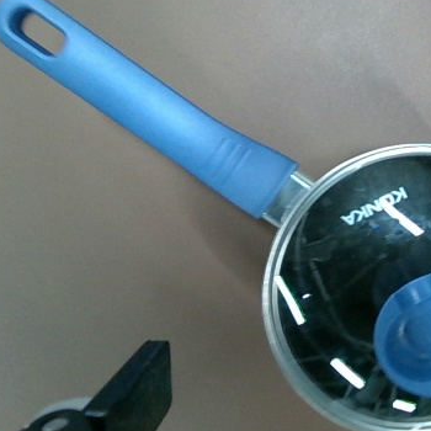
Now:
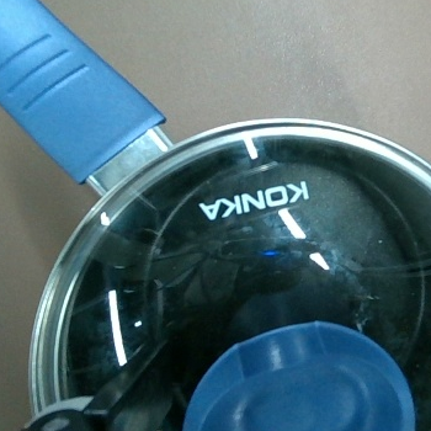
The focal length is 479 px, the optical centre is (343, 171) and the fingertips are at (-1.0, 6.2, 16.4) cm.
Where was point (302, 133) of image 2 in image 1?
[394, 154]
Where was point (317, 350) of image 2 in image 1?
out of view
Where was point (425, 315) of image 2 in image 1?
out of view
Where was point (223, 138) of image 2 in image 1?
[342, 170]
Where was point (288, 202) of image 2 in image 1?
[395, 203]
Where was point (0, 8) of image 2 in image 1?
[197, 131]
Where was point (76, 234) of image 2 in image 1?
[273, 258]
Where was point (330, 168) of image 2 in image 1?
[413, 167]
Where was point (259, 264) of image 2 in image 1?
[386, 244]
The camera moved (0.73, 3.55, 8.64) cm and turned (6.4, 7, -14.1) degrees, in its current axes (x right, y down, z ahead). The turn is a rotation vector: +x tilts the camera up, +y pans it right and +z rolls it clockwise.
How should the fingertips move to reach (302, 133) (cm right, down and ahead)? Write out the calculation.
Same point in image 1: (394, 154)
Lens distortion: small
Corrected for the turn = (394, 154) rotated by (-6.4, -7, 14.1) degrees = (332, 213)
Disparity in y = 213 − 133 = 80 px
Pixels from centre = 213 − 171 = 42 px
Depth = (focal length × move down − pixels from centre × move ahead) / disparity = (479 × 3.55 − 42 × 8.64) / 80 = (1700.45 − 362.88) / 80 = 1337.57 / 80 = 16.7 cm
Right of the camera = (x − centre x) × depth / focal length = (302 − 343) × 16.7 / 479 = -1.4 cm
Down from the camera = (y − centre y) × depth / focal length = (133 − 171) × 16.7 / 479 = -1.3 cm
Offset = (right, down, depth) − fingertips = (-1.4, -1.3, 16.7) − (-1.0, 6.2, 16.4) = (-0.4, -7.5, 0.3) cm
Would closing now pinch that exact spot? no
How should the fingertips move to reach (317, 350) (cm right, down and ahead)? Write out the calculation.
Same point in image 1: out of view, so can't triangulate
Depth ≈ 12.4 cm
Right of the camera = (x − centre x) × depth / focal length = (317 − 343) × 12.4 / 479 = -0.7 cm
Down from the camera = (y − centre y) × depth / focal length = (350 − 171) × 12.4 / 479 = 4.6 cm
Offset = (right, down, depth) − fingertips = (-0.7, 4.6, 12.4) − (-1.0, 6.2, 16.4) = (0.3, -1.6, -4.0) cm
Would closing now pinch that exact spot? no
